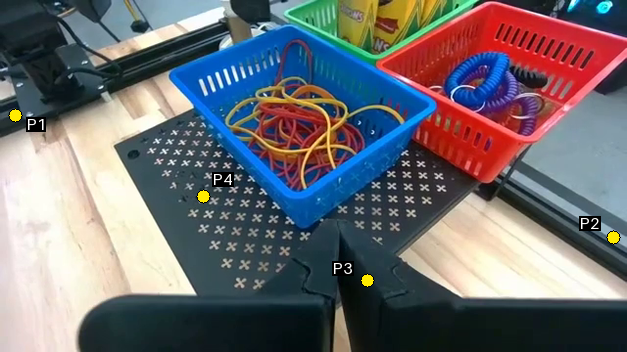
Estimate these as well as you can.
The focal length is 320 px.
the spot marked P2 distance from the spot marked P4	0.400 m
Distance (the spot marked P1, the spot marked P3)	0.649 m
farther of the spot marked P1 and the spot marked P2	The spot marked P1
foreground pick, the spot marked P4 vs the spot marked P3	The spot marked P3
